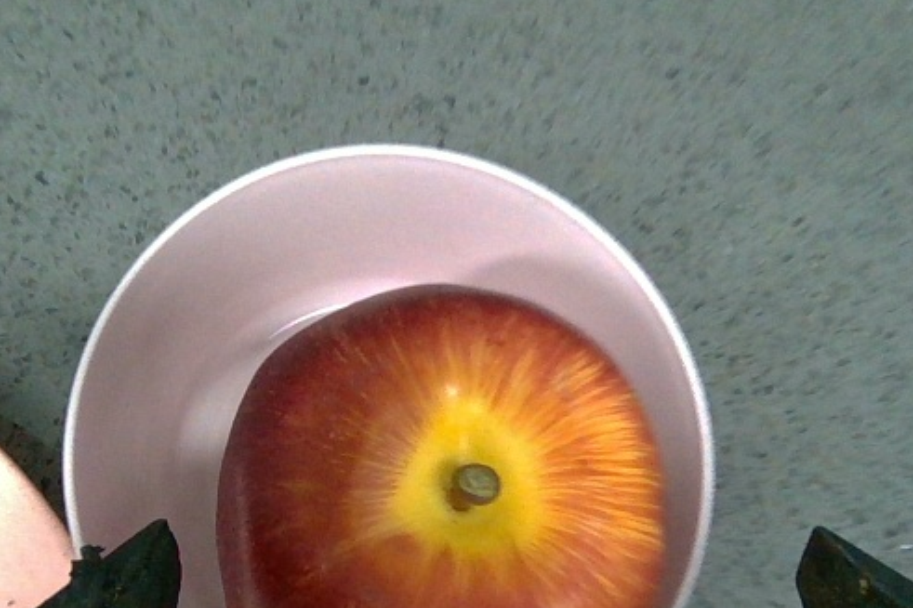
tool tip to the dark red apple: 0.008 meters
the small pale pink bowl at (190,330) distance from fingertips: 0.079 meters
